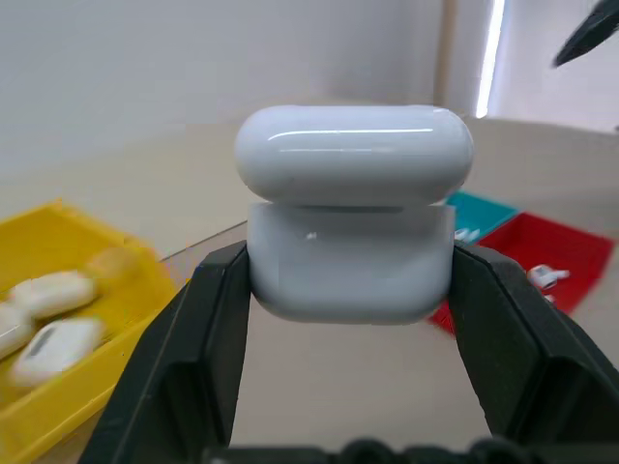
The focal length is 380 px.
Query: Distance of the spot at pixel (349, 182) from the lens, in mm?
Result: 75 mm
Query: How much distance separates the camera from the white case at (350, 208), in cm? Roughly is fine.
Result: 9 cm
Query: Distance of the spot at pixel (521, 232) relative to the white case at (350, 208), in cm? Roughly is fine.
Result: 30 cm
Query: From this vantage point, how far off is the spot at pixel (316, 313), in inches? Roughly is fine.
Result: 4 in
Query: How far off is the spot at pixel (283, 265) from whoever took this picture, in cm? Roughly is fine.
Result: 9 cm
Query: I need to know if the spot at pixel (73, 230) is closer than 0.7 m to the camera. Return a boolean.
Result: true
